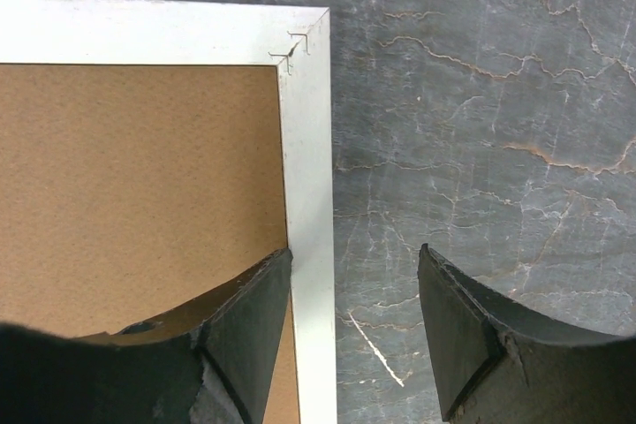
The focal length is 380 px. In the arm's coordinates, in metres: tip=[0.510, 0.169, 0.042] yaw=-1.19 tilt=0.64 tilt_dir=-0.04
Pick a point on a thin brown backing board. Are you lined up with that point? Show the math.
Thin brown backing board: pixel (133, 207)
Where the gripper would land if lowered vertically: (330, 229)
Offset right in the picture ≈ -0.075 m
Offset up in the picture ≈ 0.023 m
Picture right, in the arm's axes = (cos(yaw), sin(yaw)) = (cos(-1.19), sin(-1.19)) = (0.372, -0.928)
Picture up, in the arm's axes = (-sin(yaw), cos(yaw)) = (0.928, 0.372)
Move = offset right · picture right + offset up · picture up = -0.075 · (0.372, -0.928) + 0.023 · (0.928, 0.372) = (-0.007, 0.078) m
Goal = tip + move = (0.510, 0.169) + (-0.007, 0.078) = (0.503, 0.247) m
Distance to move = √((-0.007)² + 0.078²) = 0.078 m
Lined up (within 0.02 m)? 0.078 ≥ 0.02, so no
